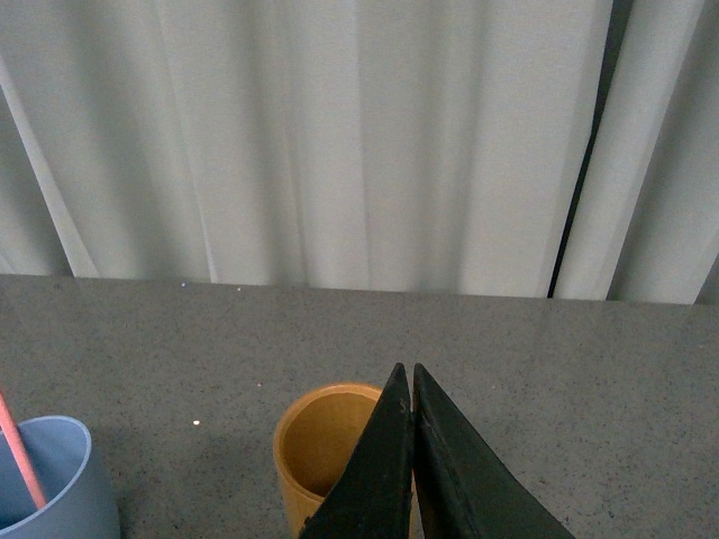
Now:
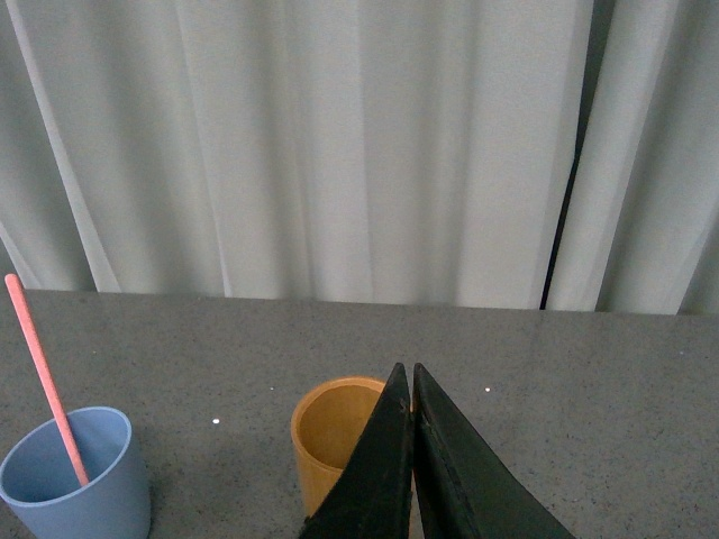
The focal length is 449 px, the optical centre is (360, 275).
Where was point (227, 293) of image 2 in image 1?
[213, 279]
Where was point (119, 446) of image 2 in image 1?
[79, 458]
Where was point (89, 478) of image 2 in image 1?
[46, 498]
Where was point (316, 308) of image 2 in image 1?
[308, 295]
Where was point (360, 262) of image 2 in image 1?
[355, 246]
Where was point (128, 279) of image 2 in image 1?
[106, 263]
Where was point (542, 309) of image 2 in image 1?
[550, 297]
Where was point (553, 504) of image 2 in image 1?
[567, 518]
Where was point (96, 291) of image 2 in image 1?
[72, 276]
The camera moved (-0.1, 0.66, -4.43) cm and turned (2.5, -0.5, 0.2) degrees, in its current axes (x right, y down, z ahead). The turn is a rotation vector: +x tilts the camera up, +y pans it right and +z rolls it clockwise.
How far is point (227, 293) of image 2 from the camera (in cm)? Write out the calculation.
In image 1: (213, 279)
Lens distortion: small
Corrected for the turn = (213, 279) rotated by (-2.5, 0.5, -0.2) degrees = (217, 299)
Shift in x = 217 - 227 = -10 px
Pixels from centre = 217 - 360 = -143 px
Depth = (focal length * move right - pixels from centre * move ahead) / shift = (449 * (-0.1) - (-143) * (-4.43)) / (-10) = (-44.9 - 633.49) / (-10) = -678.39 / (-10) = 67.8 cm
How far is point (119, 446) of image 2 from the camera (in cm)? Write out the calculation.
In image 1: (79, 458)
Lens distortion: small
Corrected for the turn = (79, 458) rotated by (-2.5, 0.5, -0.2) degrees = (80, 481)
Shift in x = 80 - 119 = -39 px
Pixels from centre = 80 - 360 = -280 px
Depth = (focal length * move right - pixels from centre * move ahead) / shift = (449 * (-0.1) - (-280) * (-4.43)) / (-39) = (-44.9 - 1240.4) / (-39) = -1285.3 / (-39) = 33.0 cm
